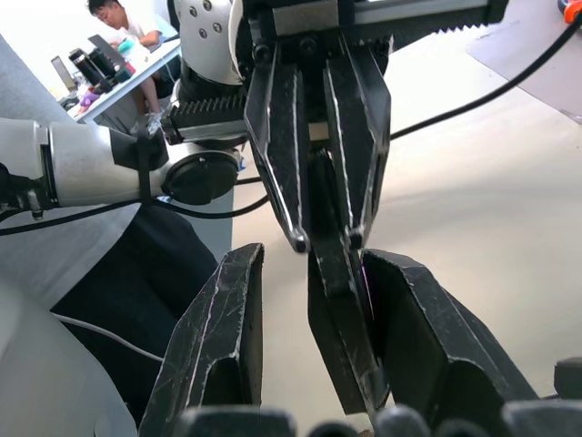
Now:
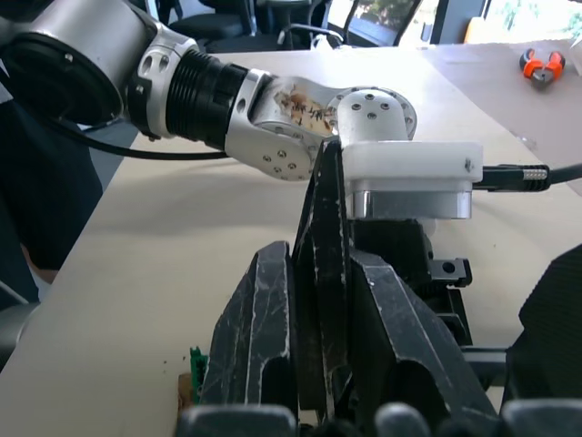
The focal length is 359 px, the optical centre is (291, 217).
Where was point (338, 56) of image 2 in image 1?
hidden
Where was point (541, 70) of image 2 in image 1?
out of view
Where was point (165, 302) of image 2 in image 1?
[301, 385]
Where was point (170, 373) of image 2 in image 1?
out of view
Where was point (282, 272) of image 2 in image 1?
on the gripper
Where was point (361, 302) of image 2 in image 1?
on the gripper
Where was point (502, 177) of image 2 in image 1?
moved
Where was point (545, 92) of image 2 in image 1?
out of view
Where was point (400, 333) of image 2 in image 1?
on the gripper
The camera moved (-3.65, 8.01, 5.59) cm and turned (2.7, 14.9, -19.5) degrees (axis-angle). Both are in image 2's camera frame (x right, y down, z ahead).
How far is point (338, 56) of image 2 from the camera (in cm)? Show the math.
Match in image 1: hidden, so can't triangulate
Depth by eye: about 56.2 cm
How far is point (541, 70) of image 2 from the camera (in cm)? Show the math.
Match in image 1: out of view, so can't triangulate
Depth by eye: about 46.1 cm
